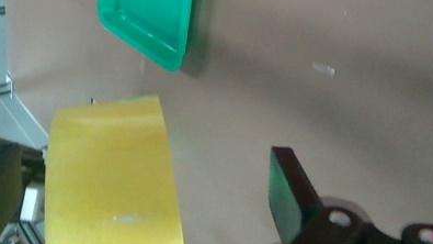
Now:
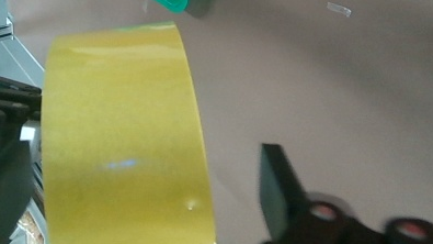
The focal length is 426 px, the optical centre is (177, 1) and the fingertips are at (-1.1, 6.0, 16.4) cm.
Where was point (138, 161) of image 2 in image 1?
[124, 220]
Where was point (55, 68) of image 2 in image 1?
[57, 139]
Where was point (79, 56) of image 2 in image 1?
[78, 128]
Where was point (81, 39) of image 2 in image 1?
[80, 111]
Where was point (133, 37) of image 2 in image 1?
[124, 109]
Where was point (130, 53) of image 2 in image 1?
[121, 124]
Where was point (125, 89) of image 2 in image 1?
[115, 156]
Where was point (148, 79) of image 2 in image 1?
[135, 147]
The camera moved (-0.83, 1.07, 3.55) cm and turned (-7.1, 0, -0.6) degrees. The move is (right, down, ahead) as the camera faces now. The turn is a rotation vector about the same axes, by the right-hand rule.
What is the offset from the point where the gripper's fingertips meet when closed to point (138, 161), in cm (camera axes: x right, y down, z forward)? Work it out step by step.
Match in image 1: (124, 220)
Lens distortion: small
Without the rotation = (124, 220) rotated by (7.1, 0, 0.6) degrees = (125, 156)
Disparity in x = 125 - 138 = -13 px
Pixels from centre = 125 - 177 = -52 px
Depth = (focal length * move right - pixels from centre * move ahead) / disparity = (426 * (-0.83) - (-52) * 3.55) / (-13) = (-353.58 - (-184.6)) / (-13) = -168.98 / (-13) = 13.0 cm
Right of the camera = (x - centre x) * depth / focal length = (138 - 177) * 13.0 / 426 = -1.2 cm
Down from the camera = (y - centre y) * depth / focal length = (161 - 1) * 13.0 / 426 = 4.9 cm
Offset = (right, down, depth) - fingertips = (-1.2, 4.9, 13.0) - (-1.1, 6.0, 16.4) = (-0.1, -1.1, -3.4) cm
Between the fingers? maybe
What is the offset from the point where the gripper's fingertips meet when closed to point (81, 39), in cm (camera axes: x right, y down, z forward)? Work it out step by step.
Match in image 1: (80, 111)
Lens distortion: small
Without the rotation = (80, 111) rotated by (7.1, 0, 0.6) degrees = (81, 55)
Disparity in y = 55 - 39 = 16 px
Pixels from centre = 55 - 1 = 54 px
Depth = (focal length * move down - pixels from centre * move ahead) / disparity = (426 * 1.07 - 54 * 3.55) / 16 = (455.82 - 191.7) / 16 = 264.12 / 16 = 16.5 cm
Right of the camera = (x - centre x) * depth / focal length = (81 - 177) * 16.5 / 426 = -3.7 cm
Down from the camera = (y - centre y) * depth / focal length = (39 - 1) * 16.5 / 426 = 1.5 cm
Offset = (right, down, depth) - fingertips = (-3.7, 1.5, 16.5) - (-1.1, 6.0, 16.4) = (-2.6, -4.5, 0.1) cm
Between the fingers? no
